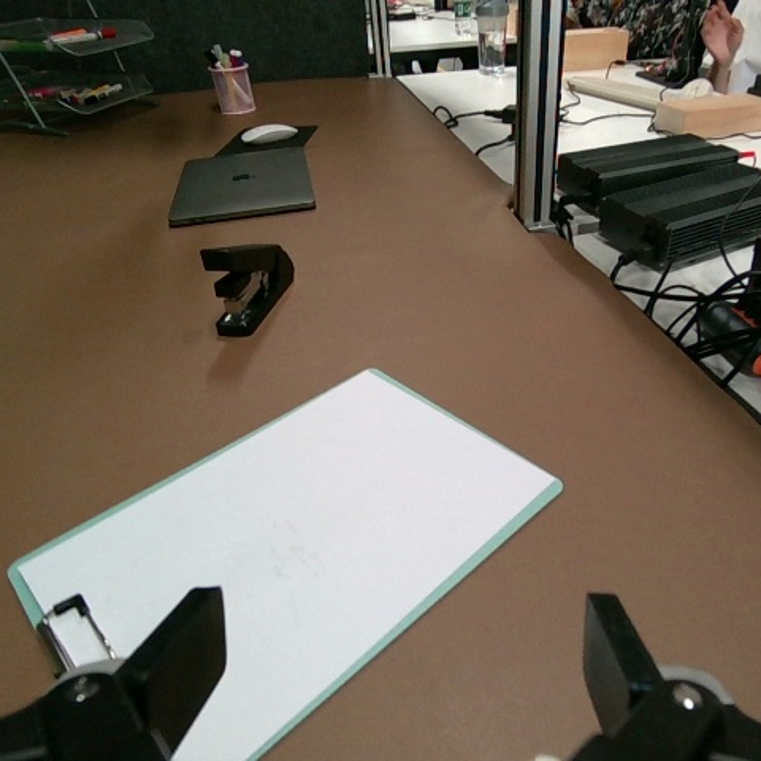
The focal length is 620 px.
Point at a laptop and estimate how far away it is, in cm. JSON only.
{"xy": [230, 186], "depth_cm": 98.4}
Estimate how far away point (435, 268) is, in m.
0.736
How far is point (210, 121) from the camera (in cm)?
141.0
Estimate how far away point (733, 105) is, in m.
1.172
